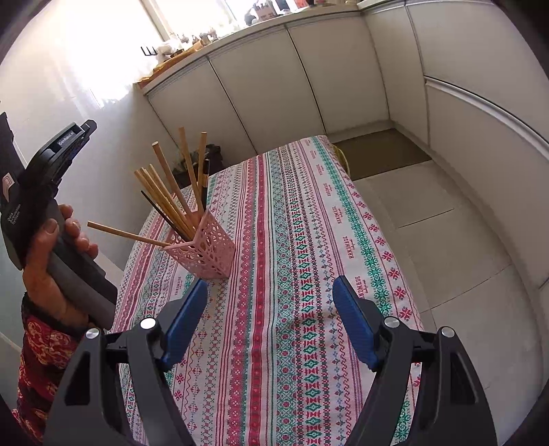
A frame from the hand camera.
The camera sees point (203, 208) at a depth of 0.312 m.
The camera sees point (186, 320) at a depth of 0.083 m.
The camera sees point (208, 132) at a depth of 1.033 m.
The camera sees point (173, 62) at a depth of 0.723 m.
